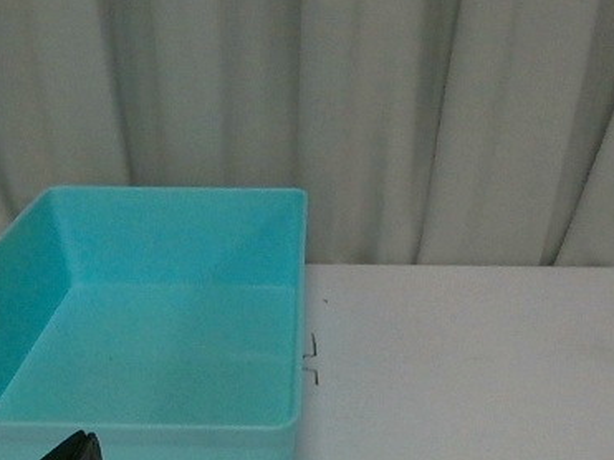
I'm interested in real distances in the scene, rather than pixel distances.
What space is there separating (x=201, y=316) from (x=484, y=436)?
26.3 centimetres

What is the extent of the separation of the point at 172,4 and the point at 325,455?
0.368 metres

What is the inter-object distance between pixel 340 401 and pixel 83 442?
0.417m

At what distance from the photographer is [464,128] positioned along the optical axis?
58.8 centimetres

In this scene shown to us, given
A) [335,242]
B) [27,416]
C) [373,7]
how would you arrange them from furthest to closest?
[335,242] → [373,7] → [27,416]

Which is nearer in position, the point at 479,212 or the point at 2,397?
the point at 2,397

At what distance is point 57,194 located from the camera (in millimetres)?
580

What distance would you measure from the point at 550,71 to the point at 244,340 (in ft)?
1.127

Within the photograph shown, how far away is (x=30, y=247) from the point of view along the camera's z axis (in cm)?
54.7

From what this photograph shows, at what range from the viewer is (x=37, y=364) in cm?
52.1

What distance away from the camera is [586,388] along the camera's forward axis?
523 millimetres

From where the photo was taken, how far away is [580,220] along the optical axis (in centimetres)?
63.4

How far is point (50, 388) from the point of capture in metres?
0.495

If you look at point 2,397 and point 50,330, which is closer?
point 2,397

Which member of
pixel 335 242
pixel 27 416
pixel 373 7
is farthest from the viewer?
pixel 335 242

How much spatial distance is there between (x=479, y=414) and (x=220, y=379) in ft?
0.653

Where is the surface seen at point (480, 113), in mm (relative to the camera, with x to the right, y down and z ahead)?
(150, -99, 584)

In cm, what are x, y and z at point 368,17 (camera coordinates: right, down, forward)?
(4.9, -16.9, 54.8)

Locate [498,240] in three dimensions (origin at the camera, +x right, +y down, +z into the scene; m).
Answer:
(0.183, 0.011, 0.635)

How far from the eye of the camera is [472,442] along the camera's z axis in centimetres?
45.7

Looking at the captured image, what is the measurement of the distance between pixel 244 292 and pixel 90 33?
257 mm

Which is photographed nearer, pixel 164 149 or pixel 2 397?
pixel 2 397

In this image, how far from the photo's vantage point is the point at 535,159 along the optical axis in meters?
0.605
